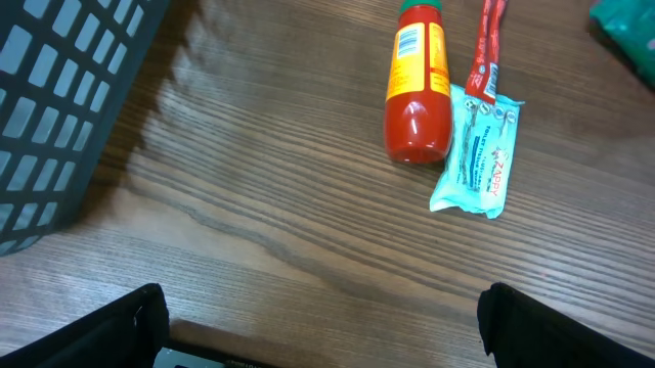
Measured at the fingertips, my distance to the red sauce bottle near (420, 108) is 0.226m.
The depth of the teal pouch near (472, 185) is 0.308m.
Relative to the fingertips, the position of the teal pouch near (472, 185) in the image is higher.
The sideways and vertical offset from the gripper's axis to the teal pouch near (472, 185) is 0.135m right and 0.064m down.
